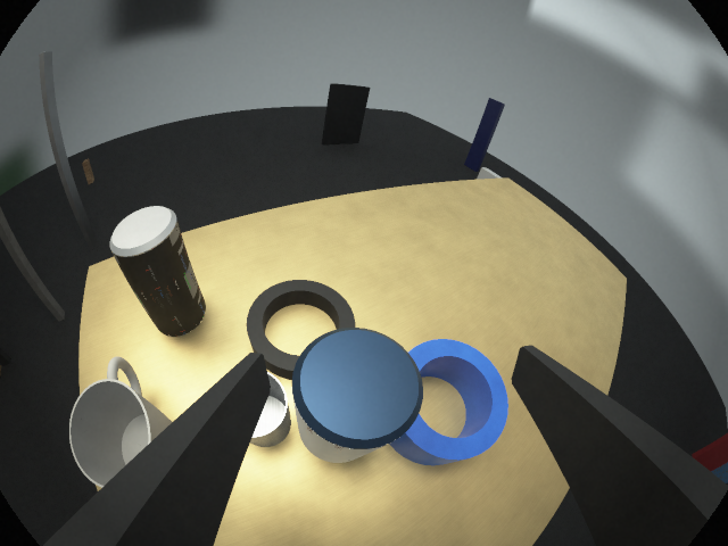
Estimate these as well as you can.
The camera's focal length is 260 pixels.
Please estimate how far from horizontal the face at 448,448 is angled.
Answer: 0 degrees
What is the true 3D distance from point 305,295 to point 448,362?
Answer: 16.3 centimeters
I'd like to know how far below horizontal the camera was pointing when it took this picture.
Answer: 44 degrees
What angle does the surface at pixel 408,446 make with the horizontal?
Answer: 89 degrees
